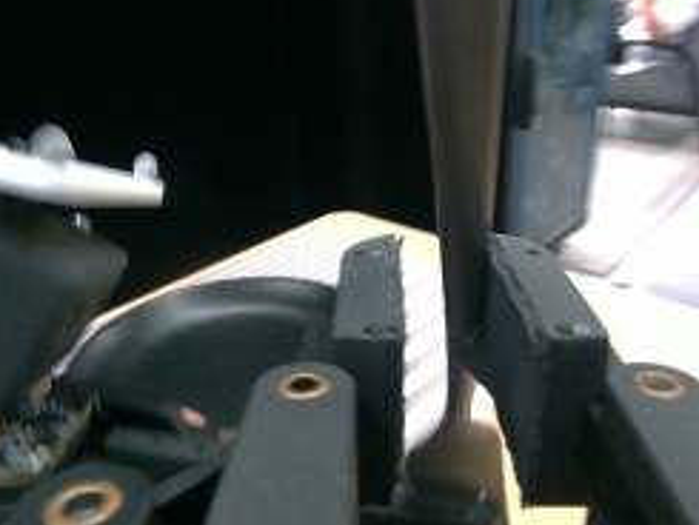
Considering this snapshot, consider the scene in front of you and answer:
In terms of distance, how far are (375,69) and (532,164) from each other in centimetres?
50.4

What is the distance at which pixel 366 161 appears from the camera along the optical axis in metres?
1.583

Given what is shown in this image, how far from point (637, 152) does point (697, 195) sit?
2.050ft

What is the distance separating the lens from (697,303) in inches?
67.88

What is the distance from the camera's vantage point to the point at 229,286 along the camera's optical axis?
49.5cm

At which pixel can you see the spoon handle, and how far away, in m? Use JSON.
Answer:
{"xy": [460, 81], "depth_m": 0.076}

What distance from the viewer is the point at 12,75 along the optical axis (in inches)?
41.67

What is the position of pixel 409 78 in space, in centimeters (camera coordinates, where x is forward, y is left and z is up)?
(149.3, -14.8, 44.8)

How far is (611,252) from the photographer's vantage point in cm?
205.0

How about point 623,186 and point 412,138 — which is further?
point 623,186

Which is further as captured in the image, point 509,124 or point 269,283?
point 509,124

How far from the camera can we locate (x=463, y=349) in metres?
0.095

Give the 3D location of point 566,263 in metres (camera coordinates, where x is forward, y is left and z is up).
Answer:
(1.982, -0.711, -0.004)

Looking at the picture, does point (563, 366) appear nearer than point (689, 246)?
Yes

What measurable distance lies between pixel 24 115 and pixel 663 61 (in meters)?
2.945

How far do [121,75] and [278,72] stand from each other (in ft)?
1.235

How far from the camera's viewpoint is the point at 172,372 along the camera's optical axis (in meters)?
0.431

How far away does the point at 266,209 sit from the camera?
1539 mm
